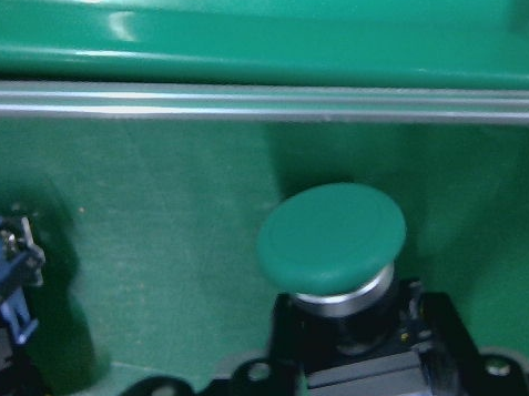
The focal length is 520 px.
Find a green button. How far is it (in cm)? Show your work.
Location: (325, 243)
Opposite edges: (257, 248), (404, 230)
Span in the image = sqrt((404 - 257)^2 + (248 - 230)^2) = 148 px
Actual span: about 3.9 cm
Depth = focal length * actual span / span in the image = 520 * 3.9 / 148 = 13.7 cm
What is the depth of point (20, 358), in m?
0.16
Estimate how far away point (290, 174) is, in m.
0.15
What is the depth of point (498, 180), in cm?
14.7
